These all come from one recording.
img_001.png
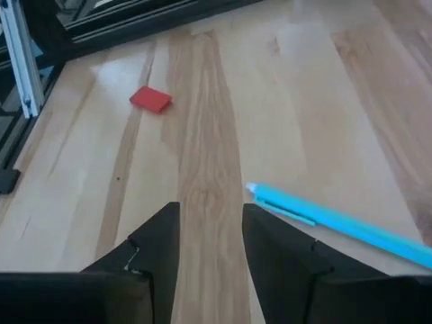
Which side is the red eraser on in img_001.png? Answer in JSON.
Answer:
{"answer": "left"}
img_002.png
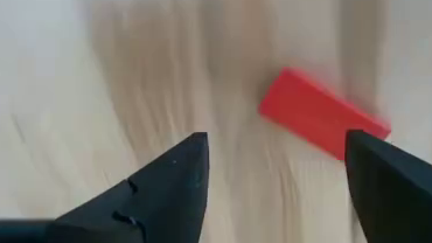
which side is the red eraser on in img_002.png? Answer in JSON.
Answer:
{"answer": "right"}
